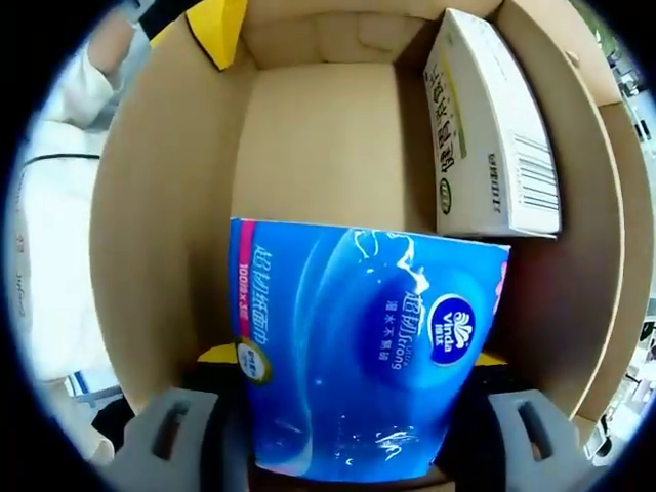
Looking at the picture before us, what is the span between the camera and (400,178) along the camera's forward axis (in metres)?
0.11

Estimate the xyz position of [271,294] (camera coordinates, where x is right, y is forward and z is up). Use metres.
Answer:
(-0.021, 0.058, -0.013)

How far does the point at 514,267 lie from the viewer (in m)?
0.08

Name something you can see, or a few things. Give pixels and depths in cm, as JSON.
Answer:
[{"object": "white carton", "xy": [492, 128], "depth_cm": 5.1}, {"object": "blue tissue pack", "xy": [359, 359], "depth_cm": 5.7}, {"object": "box", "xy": [318, 144], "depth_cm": 11.3}]

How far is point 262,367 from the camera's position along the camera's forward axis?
0.198 feet

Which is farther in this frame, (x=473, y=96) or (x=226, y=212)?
(x=226, y=212)

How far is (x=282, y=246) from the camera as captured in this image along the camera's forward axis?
5.8cm

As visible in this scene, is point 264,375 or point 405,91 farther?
point 405,91

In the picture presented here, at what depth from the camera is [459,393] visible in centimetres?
5.9

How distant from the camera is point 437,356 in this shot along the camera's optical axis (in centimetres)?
5.5

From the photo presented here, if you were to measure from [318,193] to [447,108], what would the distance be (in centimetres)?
8.4

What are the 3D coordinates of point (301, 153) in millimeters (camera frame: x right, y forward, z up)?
(-25, 113, 55)

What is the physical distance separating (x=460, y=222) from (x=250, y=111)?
142 mm

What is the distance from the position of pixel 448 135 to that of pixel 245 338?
0.12 m

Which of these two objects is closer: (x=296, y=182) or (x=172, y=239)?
(x=172, y=239)

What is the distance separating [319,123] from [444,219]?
9.0 cm

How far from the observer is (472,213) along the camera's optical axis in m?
0.07

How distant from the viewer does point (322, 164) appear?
4.45 inches
